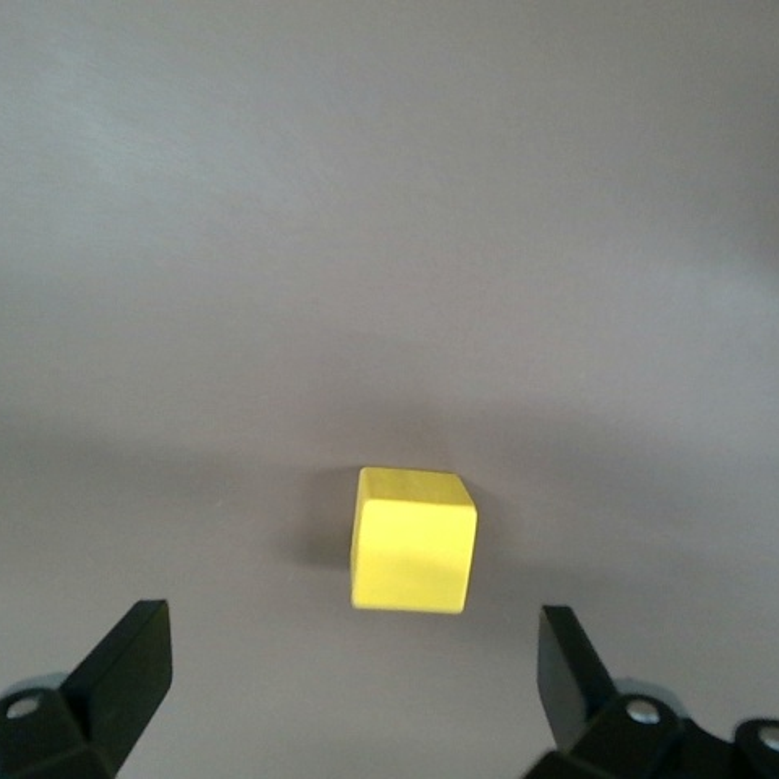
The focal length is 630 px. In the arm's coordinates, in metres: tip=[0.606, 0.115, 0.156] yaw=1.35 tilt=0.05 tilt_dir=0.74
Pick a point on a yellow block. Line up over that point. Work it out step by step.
Yellow block: pixel (417, 515)
Spot straight below the gripper: (363, 495)
Offset right in the image ~ 0.023 m
Offset up in the image ~ -0.007 m
Image right, in the arm's axes = (cos(yaw), sin(yaw)) = (cos(1.35), sin(1.35)) = (0.219, 0.976)
Image up, in the arm's axes = (-sin(yaw), cos(yaw)) = (-0.976, 0.219)
Move = offset right * image right + offset up * image up = 0.023 * (0.219, 0.976) + (-0.007) * (-0.976, 0.219) = (0.012, 0.021) m
Target = tip + move = (0.606, 0.115) + (0.012, 0.021) = (0.618, 0.136) m
Distance to move = sqrt(0.012**2 + 0.021**2) = 0.024 m
Already lined up (within 0.02 m)? 0.024 >= 0.02, so no
